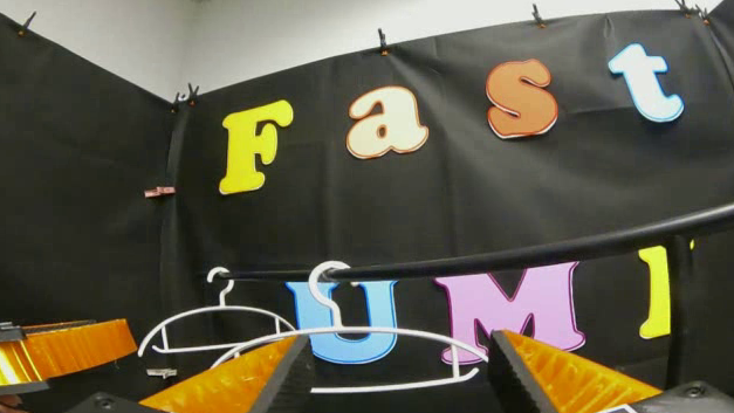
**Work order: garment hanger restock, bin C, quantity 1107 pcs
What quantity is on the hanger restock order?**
1107 pcs

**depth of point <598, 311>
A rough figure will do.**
709mm.

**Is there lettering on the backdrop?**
Yes, there is.

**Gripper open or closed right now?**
Open, fingers apart.

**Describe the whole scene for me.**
A dark rod runs across the view with two white hangers on it, in front of black sheeting held up by clips. Colorful cutout letters on the sheeting spell "Fast" on the top row, with "U", "M" and a partly hidden yellow character below. Orange gripper fingers show along the bottom, with another orange piece at the left edge.

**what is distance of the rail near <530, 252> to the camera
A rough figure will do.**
256mm.

